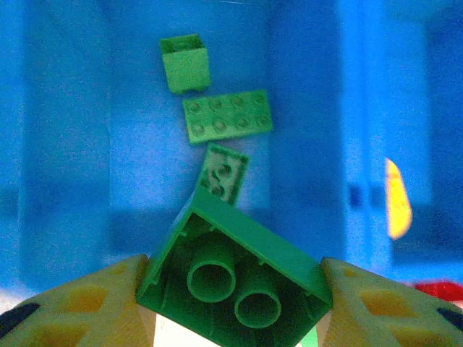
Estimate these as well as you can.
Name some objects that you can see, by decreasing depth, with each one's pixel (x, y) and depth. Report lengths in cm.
red object: [448, 291], 23.3 cm
yellow object: [399, 212], 21.2 cm
blue plastic bin: [361, 163], 12.6 cm

